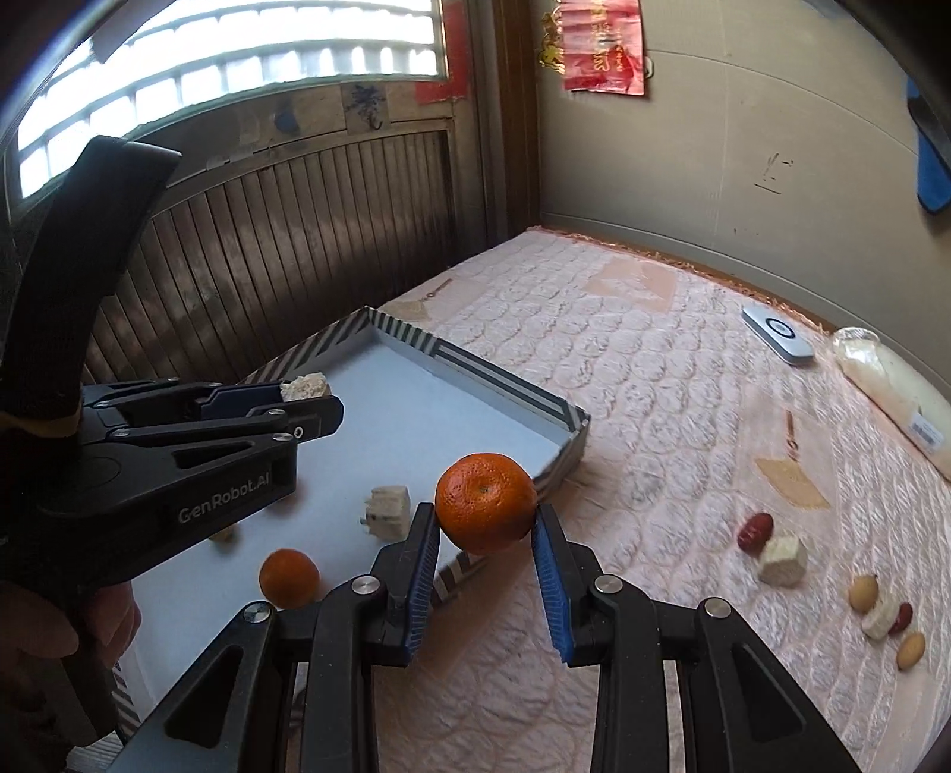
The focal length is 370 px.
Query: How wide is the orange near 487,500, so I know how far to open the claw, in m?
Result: 0.032 m
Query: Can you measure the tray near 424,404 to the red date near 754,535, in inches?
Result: 9.3 in
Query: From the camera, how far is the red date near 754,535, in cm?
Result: 15.8 cm
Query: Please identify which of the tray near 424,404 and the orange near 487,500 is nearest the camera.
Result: the orange
